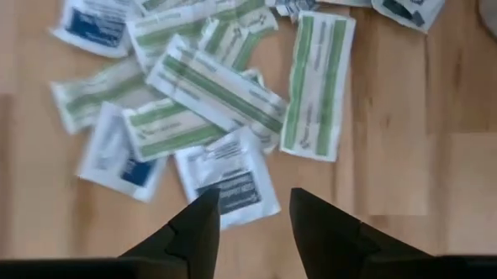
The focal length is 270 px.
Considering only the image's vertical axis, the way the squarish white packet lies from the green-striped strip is down.
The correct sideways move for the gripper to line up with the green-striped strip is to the left.
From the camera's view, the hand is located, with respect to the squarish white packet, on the right.
